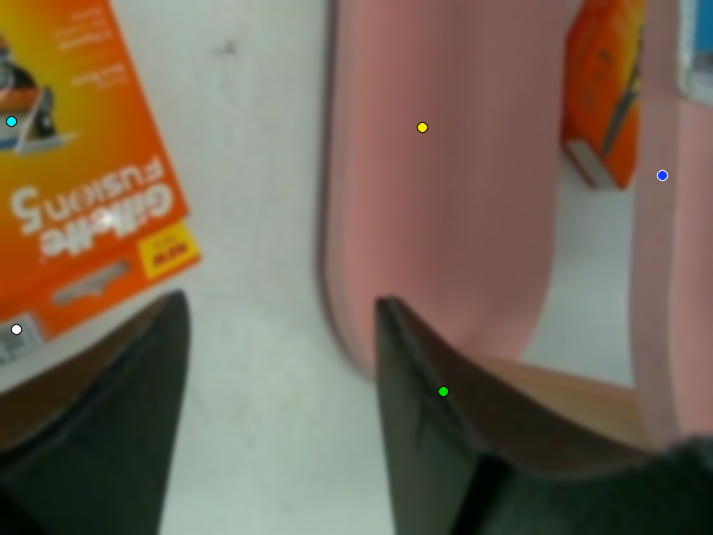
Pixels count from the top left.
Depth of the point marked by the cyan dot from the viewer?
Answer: about 9.9in
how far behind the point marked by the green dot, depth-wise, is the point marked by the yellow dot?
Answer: about 11.6in
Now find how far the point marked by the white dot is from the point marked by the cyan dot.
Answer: about 3.2in
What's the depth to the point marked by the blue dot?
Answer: about 9.2in
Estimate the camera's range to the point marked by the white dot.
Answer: about 10.4in
